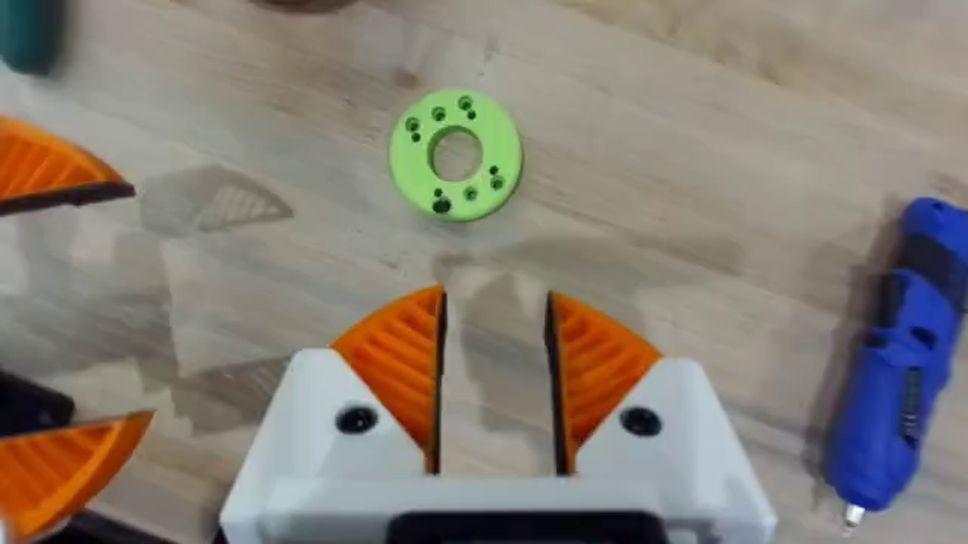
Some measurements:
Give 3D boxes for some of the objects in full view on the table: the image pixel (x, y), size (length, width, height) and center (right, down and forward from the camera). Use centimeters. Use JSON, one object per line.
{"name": "lime green plastic ring", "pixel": [413, 138], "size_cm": [8.7, 8.6, 2.4], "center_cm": [-1.9, -7.9, 38.0]}

